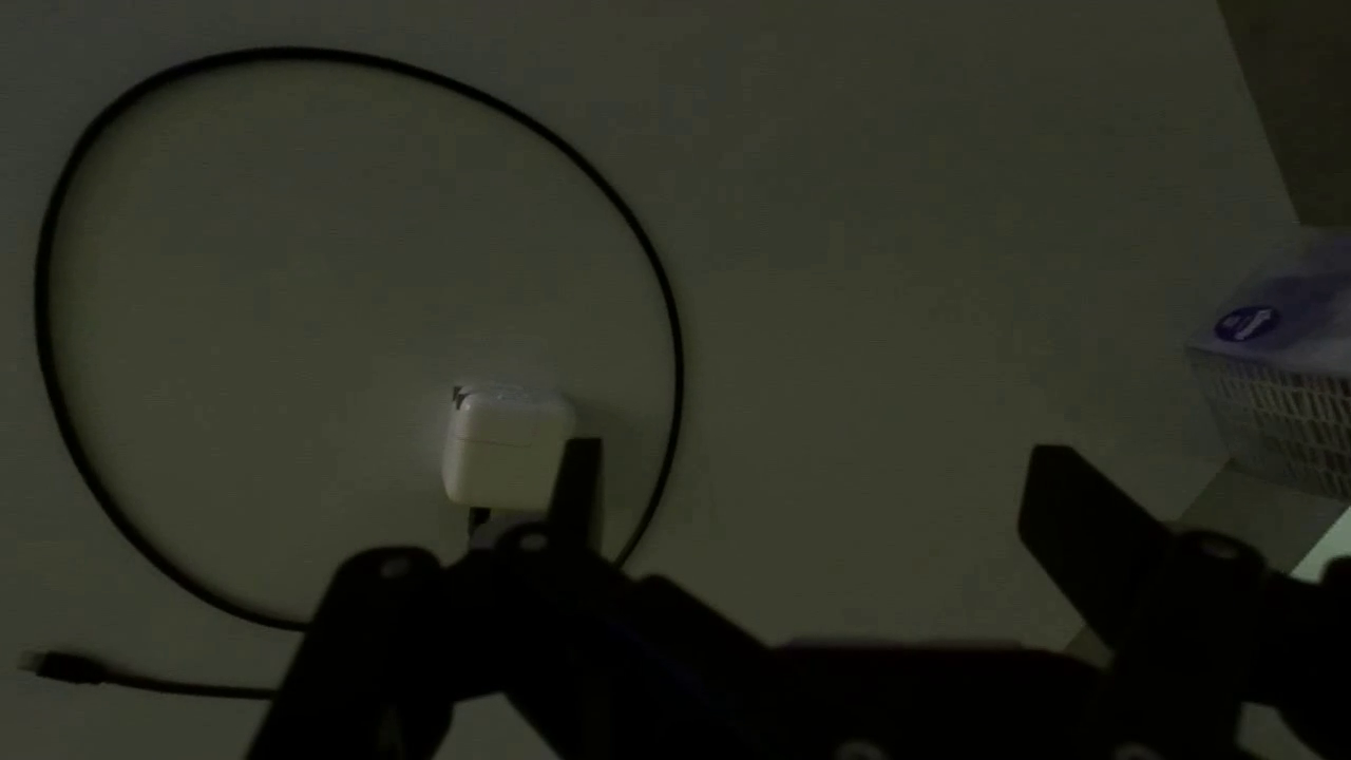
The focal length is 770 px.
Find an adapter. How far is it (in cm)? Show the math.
Position in the image: (508, 450)
Edges: (500, 510), (517, 387)
Apparent size = √((517 − 500)² + (510 − 387)²) = 124 px
Real size ≈ 4.7 cm
Distance from the camera = focal length × real size / apparent size = 770 × 4.7 / 124 = 29.2 cm
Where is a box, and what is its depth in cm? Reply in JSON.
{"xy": [1283, 371], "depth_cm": 40.4}
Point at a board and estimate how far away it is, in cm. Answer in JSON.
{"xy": [864, 265], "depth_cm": 36.6}
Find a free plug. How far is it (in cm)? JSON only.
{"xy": [68, 667], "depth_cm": 27.9}
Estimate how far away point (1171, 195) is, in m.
0.428
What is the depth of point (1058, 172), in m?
0.396
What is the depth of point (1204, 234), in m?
0.443
